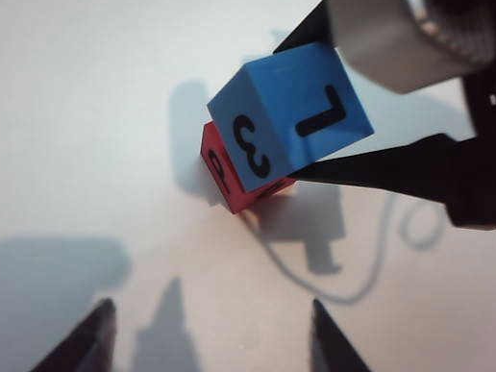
- In image terms, which way, left or right, should the gripper shift to go from the blue block at (289, 108) over to the red block at (214, 155)?
- Left.
- Supposing the image were spun a quarter turn four times, would the blue block at (289, 108) lie to the left or right of the red block at (214, 155)?
- Right.
